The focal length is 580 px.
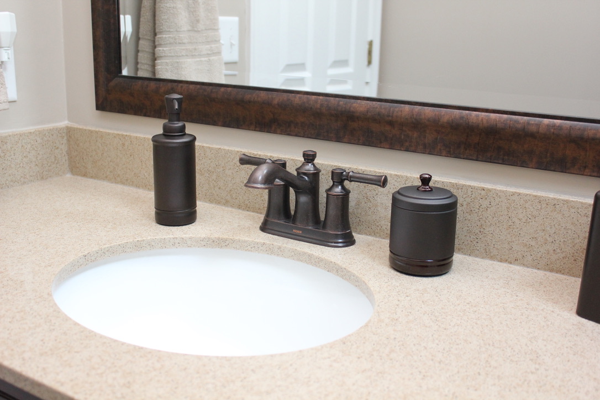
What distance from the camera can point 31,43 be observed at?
128 cm

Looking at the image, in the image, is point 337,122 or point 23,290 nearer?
point 23,290

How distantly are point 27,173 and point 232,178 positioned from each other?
0.49 metres

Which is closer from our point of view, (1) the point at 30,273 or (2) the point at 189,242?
(1) the point at 30,273

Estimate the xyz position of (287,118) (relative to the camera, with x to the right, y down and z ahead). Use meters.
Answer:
(-0.02, -0.15, 1.08)

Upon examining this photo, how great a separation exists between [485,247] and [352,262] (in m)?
0.23

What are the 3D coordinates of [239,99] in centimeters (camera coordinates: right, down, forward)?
(-12, -20, 113)

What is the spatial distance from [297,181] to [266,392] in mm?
463

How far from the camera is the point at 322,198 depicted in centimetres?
108

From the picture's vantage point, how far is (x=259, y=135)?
115cm

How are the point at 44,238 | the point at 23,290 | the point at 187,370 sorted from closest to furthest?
1. the point at 187,370
2. the point at 23,290
3. the point at 44,238

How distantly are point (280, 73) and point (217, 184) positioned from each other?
0.89 feet

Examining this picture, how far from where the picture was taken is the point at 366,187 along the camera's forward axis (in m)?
1.04

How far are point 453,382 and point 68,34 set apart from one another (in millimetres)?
1163

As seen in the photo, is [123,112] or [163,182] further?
[123,112]

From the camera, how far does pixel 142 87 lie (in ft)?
4.07

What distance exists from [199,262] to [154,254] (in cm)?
8

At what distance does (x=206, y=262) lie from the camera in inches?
41.4

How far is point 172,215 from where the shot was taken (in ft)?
3.52

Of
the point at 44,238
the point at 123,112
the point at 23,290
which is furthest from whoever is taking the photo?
the point at 123,112

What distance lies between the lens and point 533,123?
880mm

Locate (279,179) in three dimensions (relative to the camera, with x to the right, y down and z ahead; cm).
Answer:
(-3, -3, 97)

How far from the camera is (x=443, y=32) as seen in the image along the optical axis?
3.02ft
